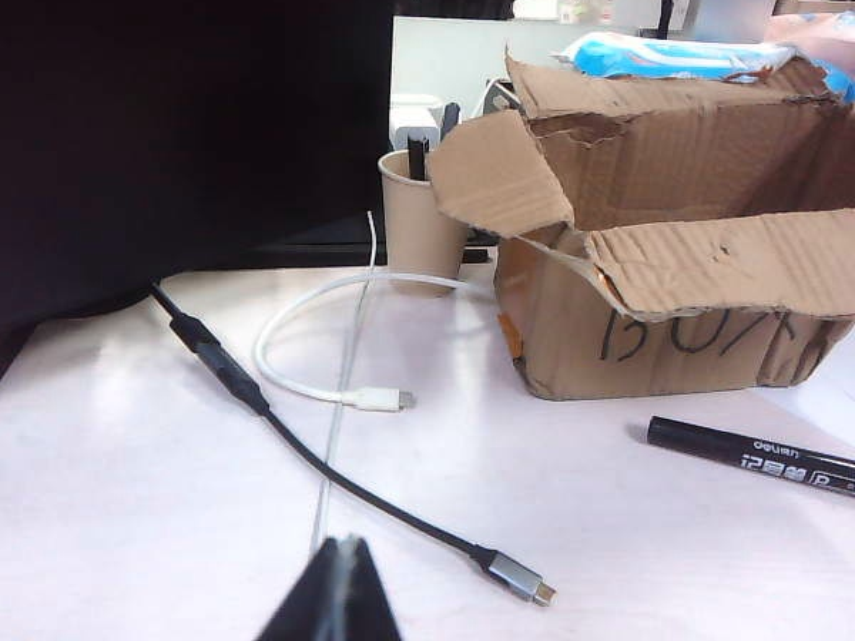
(1) How far sideways must you move the gripper to be aligned with the paper cup at <425, 242>?
Solution: 16 mm right or so.
(2) How far past the fingertips, in the pointing direction, is the paper cup at <425, 242>?
Solution: Estimated 352 mm.
